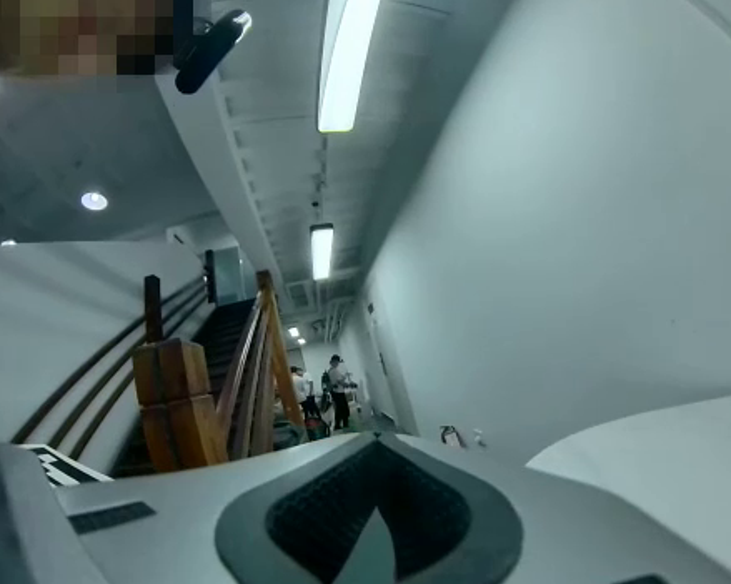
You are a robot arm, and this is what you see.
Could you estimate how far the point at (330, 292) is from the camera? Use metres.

around 4.33 m

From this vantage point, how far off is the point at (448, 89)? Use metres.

around 1.06 m

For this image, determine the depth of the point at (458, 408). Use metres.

around 1.64 m

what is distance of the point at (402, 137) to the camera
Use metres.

around 1.64 m

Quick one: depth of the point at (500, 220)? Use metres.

around 0.99 m

